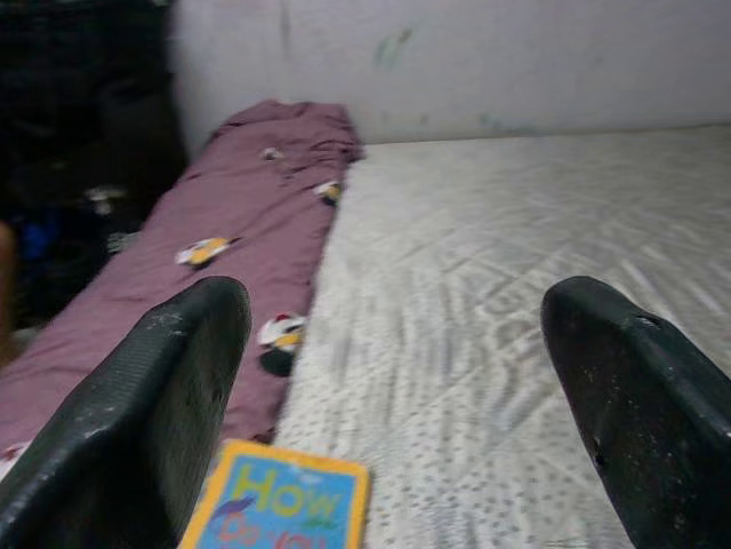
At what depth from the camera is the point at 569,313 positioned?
8.9 centimetres

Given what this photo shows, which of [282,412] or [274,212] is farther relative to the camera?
[274,212]

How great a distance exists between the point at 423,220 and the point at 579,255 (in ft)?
1.022

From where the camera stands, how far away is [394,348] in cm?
65.0

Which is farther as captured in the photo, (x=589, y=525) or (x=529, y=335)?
(x=529, y=335)

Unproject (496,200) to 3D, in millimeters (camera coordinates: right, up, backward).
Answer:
(277, 159, -1017)

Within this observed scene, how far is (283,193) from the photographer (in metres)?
1.071

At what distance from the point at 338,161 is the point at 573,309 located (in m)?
1.175

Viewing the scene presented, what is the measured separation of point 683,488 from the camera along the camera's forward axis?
61 millimetres

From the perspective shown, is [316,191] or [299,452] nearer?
[299,452]

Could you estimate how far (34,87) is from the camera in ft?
3.388

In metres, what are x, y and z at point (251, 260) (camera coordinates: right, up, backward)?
(-0.213, 0.024, -0.845)

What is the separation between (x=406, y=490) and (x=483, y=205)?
67.9 centimetres

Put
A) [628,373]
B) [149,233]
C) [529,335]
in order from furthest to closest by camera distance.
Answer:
[149,233], [529,335], [628,373]

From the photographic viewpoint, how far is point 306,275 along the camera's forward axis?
0.807 m

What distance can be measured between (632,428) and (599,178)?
114.6 centimetres

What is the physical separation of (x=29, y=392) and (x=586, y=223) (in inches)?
37.42

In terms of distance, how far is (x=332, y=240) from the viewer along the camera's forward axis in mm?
926

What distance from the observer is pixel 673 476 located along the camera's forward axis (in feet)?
0.204

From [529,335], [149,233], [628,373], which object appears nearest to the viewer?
[628,373]

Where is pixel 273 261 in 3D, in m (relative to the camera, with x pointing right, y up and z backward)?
(-0.172, 0.022, -0.835)

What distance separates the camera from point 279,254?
2.800ft

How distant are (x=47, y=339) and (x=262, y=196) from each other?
511 mm
